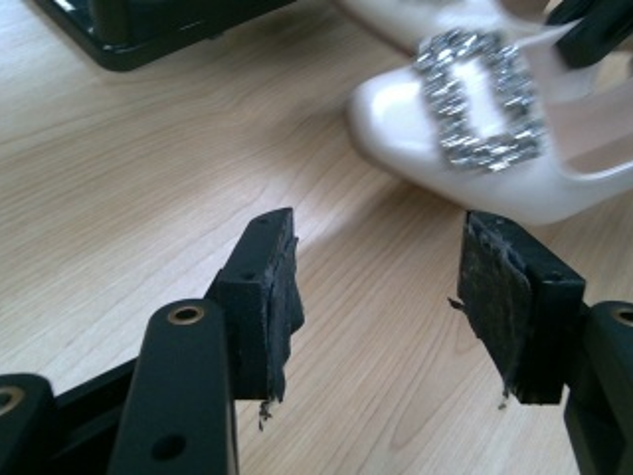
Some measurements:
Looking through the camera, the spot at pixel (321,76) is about 27.5 centimeters away.
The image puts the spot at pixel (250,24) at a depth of 27.8 centimeters.
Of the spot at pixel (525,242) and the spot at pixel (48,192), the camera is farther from the spot at pixel (48,192).
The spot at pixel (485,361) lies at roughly 21.7 centimeters from the camera.
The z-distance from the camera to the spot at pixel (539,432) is 20.7 centimeters.
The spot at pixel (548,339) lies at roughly 7.5 centimeters from the camera.
